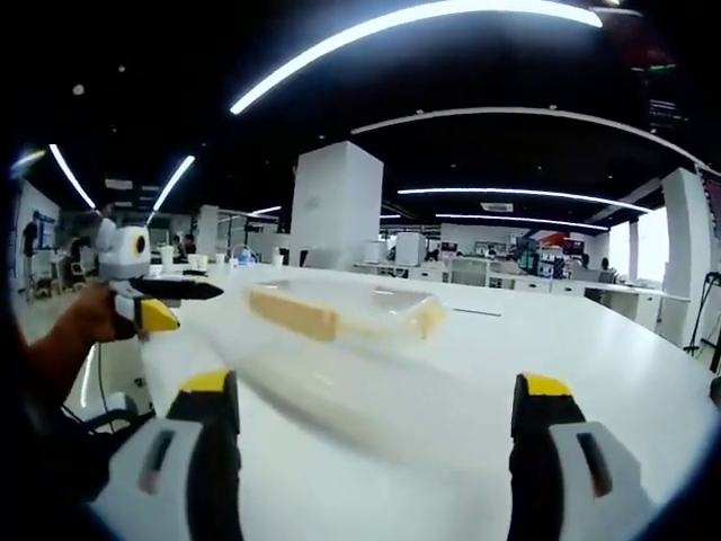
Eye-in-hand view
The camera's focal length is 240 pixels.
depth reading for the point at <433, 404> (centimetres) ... 17.9
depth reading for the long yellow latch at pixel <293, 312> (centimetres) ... 18.4
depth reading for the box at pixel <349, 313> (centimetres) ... 15.8
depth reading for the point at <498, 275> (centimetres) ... 229.6
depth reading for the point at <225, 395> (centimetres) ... 7.2
